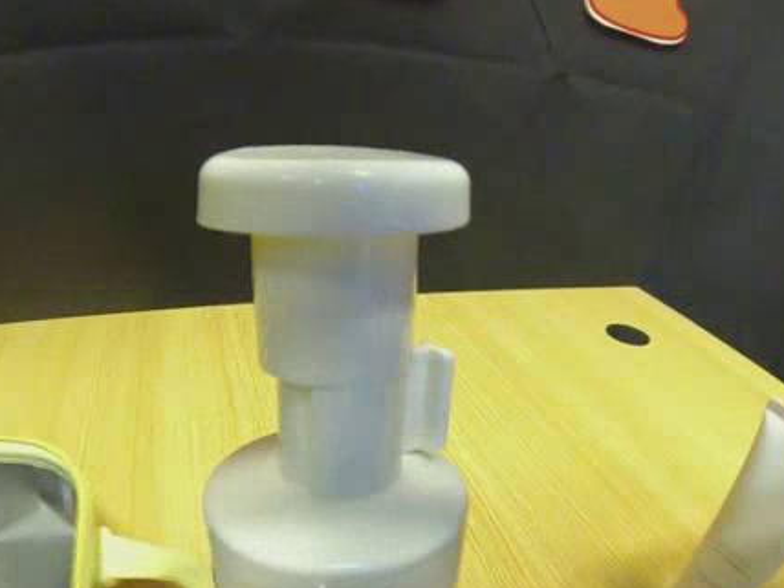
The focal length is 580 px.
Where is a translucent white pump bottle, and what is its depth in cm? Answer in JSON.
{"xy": [336, 502], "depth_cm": 9.3}
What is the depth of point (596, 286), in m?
0.76
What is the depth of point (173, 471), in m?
0.42
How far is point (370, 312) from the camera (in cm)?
8.0
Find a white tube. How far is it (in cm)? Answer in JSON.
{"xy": [728, 576], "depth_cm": 23.0}
